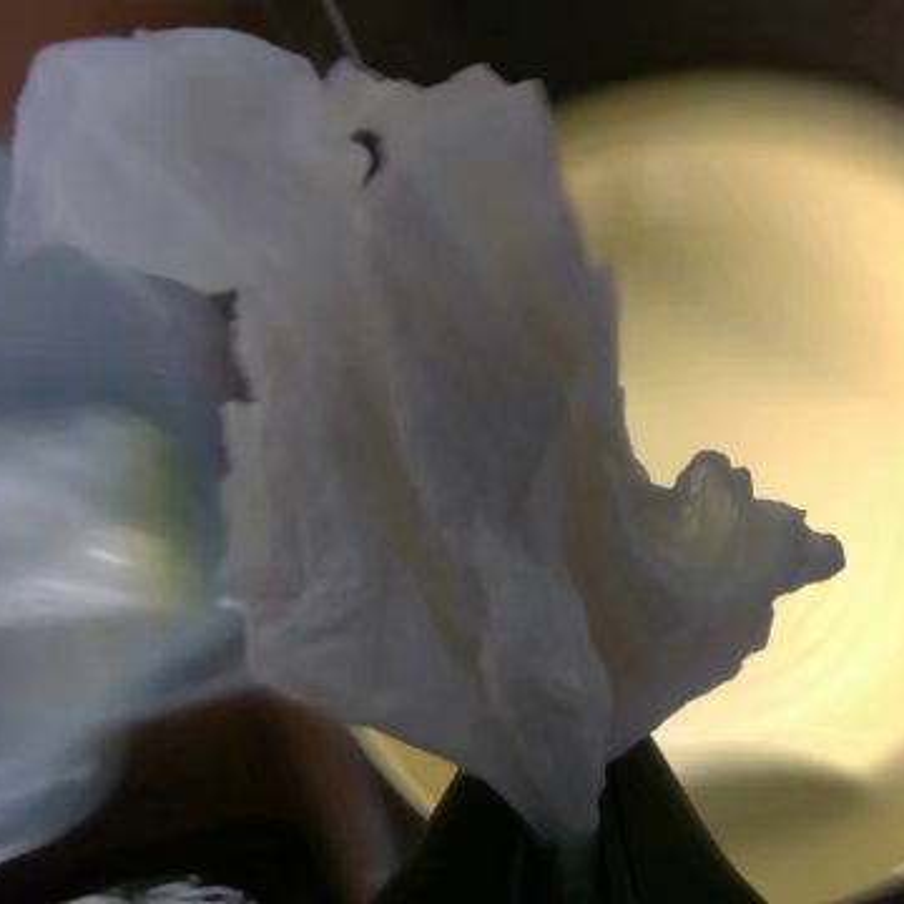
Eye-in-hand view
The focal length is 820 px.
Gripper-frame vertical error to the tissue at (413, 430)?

1.4in up.

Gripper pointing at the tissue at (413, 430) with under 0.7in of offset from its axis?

Nope.

